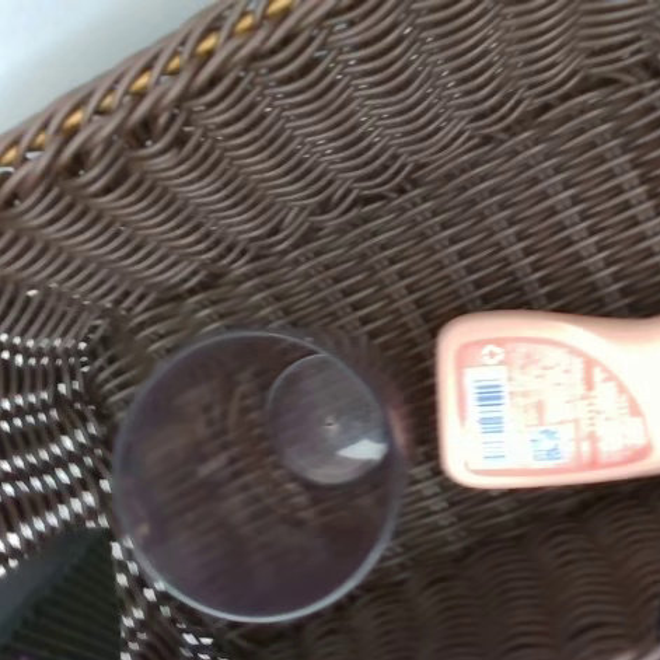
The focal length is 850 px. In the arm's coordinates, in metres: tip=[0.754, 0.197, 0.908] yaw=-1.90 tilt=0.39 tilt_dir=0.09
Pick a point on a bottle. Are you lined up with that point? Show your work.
Bottle: at (552, 400)
Where the gripper would land: (448, 420)
Offset right in the image: about 0.030 m
Offset up in the image: about 0.007 m
Image right, in the arm's axes = (cos(yaw), sin(yaw)) = (cos(-1.90), sin(-1.90)) = (-0.323, -0.946)
Image up, in the arm's axes = (-sin(yaw), cos(yaw)) = (0.946, -0.323)
Move = offset right * image right + offset up * image up = 0.030 * (-0.323, -0.946) + 0.007 * (0.946, -0.323) = (-0.003, -0.031) m
Target = tip + move = (0.754, 0.197) + (-0.003, -0.031) = (0.751, 0.166) m
Distance to move = sqrt((-0.003)^2 + (-0.031)^2) = 0.031 m
Lined up (within 0.02 m)? 0.031 >= 0.02, so no
